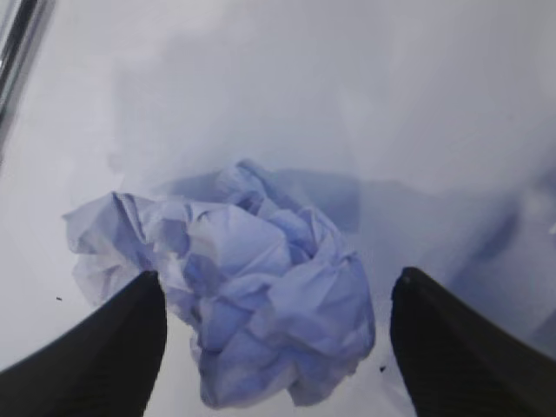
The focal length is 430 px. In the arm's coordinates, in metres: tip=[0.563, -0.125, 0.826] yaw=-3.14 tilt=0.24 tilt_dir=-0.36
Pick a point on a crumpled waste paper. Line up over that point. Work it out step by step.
Crumpled waste paper: at (261, 287)
Spot straight below the gripper: (275, 281)
Gap right in the picture ≈ 0.001 m
Gap up in the picture ≈ 0.012 m
Picture right, in the arm's axes = (cos(yaw), sin(yaw)) = (cos(-3.14), sin(-3.14)) = (-1.000, -0.002)
Picture up, in the arm's axes = (-sin(yaw), cos(yaw)) = (0.002, -1.000)
Move = gap right × picture right + gap up × picture up = 0.001 × (-1.000, -0.002) + 0.012 × (0.002, -1.000) = (-0.001, -0.012) m
New position = tip + move = (0.563, -0.125) + (-0.001, -0.012) = (0.562, -0.137) m
Distance to move = √((-0.001)² + (-0.012)²) = 0.012 m
Lined up before moving (within 0.02 m)? 0.012 < 0.02, so yes
